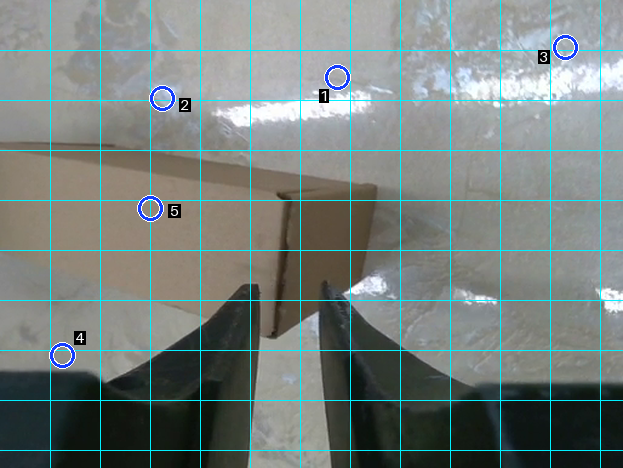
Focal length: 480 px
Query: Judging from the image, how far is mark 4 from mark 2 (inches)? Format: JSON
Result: {"estimate_in": 8.6}
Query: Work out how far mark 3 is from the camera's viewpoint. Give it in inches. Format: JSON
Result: {"estimate_in": 7.7}
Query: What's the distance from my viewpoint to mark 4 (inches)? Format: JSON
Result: {"estimate_in": 14.2}
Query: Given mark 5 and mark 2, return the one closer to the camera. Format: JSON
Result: {"estimate": "mark 5"}
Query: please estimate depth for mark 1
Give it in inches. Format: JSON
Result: {"estimate_in": 9.3}
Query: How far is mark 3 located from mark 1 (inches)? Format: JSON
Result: {"estimate_in": 3.9}
